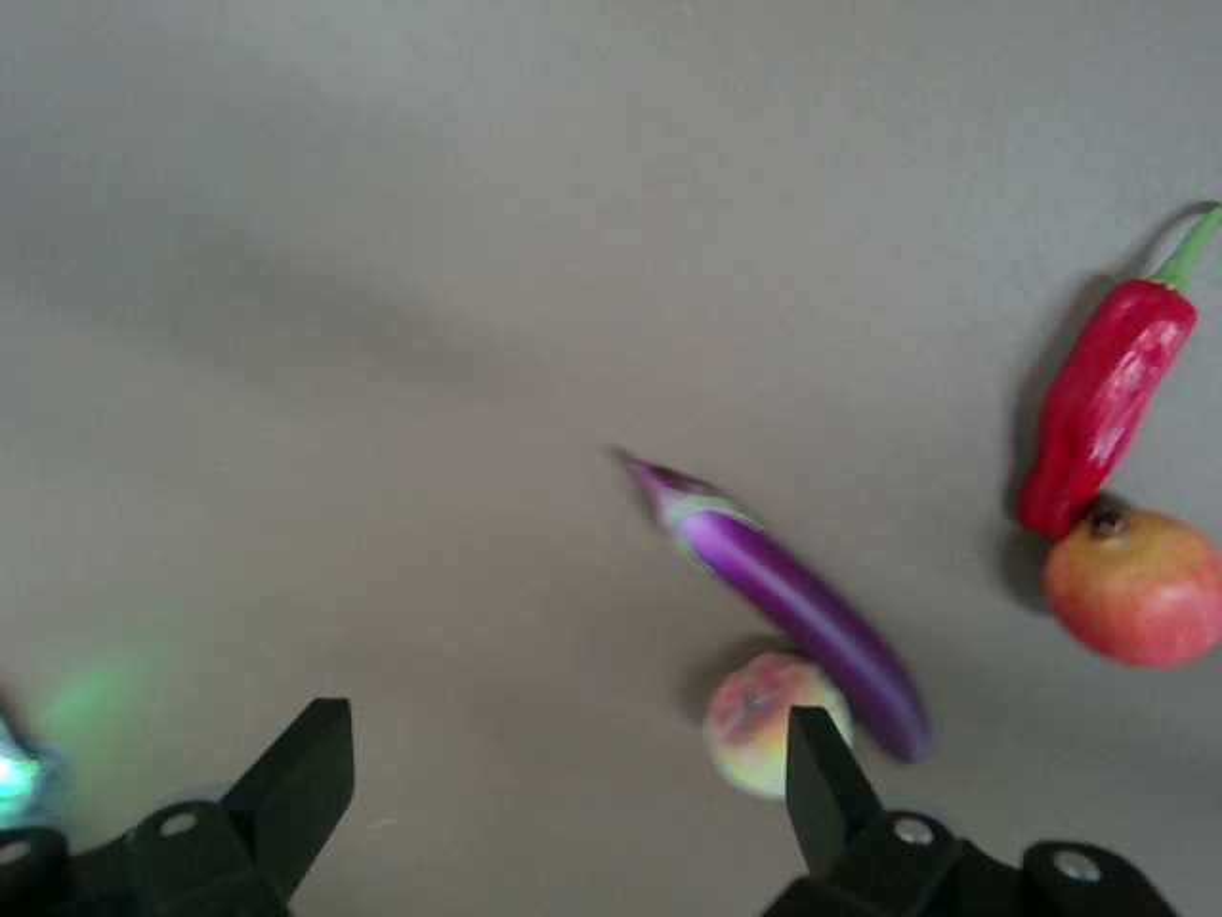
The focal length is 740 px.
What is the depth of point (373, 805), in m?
0.53
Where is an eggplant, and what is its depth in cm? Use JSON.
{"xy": [791, 600], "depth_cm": 39.2}
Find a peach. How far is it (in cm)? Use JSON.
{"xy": [758, 725], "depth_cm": 40.9}
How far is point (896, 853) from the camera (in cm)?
10.0
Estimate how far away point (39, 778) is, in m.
0.55
